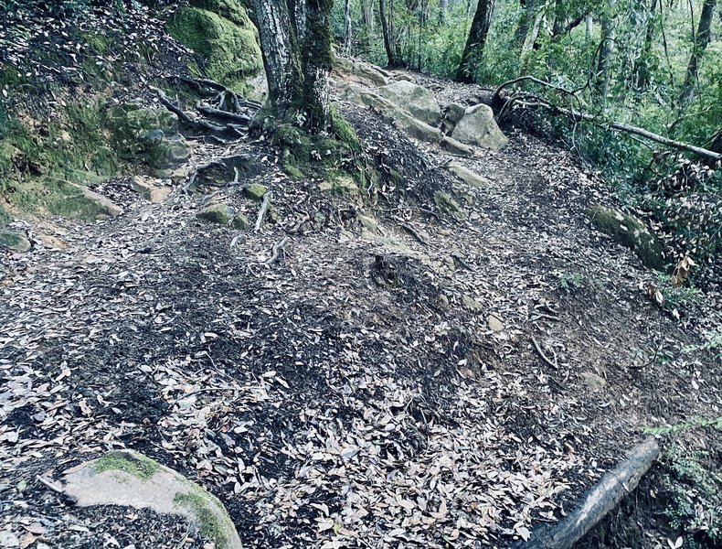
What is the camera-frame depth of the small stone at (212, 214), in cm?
501.6
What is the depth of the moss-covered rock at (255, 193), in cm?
530.1
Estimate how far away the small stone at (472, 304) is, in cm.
509.4
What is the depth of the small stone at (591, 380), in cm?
466.2
